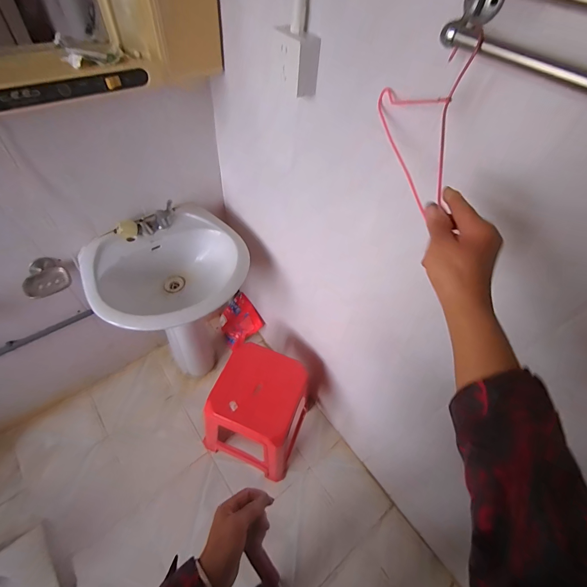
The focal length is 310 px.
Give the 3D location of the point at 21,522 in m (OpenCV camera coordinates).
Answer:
(-1.031, 0.869, 1.180)

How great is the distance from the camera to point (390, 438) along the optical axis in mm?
1296

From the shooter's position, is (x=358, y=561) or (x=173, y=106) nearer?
(x=173, y=106)

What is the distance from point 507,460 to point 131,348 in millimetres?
1584

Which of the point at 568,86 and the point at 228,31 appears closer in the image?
the point at 568,86

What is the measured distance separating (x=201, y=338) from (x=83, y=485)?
73.4 centimetres

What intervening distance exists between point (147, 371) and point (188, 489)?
54.9 cm

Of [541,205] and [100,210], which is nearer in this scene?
[541,205]

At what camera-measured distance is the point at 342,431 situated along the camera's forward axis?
1390 mm

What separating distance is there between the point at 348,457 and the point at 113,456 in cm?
99.8

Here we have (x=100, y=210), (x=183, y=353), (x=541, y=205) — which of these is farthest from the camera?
(x=183, y=353)

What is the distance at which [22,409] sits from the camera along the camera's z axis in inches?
52.07

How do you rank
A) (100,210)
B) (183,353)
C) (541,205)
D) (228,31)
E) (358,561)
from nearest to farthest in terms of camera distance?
1. (541,205)
2. (228,31)
3. (100,210)
4. (358,561)
5. (183,353)

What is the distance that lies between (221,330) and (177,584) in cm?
129.2

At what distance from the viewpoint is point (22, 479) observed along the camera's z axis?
4.106 feet

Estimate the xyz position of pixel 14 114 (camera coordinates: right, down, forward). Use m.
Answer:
(-0.551, -0.354, 0.615)

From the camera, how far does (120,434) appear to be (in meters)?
1.35

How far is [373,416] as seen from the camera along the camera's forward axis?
1.31m

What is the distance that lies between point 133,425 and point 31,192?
3.314 feet

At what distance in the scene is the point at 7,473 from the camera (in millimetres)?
1256

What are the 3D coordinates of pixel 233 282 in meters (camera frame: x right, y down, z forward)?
(-0.182, -0.033, 0.948)

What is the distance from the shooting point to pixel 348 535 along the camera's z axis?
1.19 metres

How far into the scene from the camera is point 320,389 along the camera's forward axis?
54.01 inches
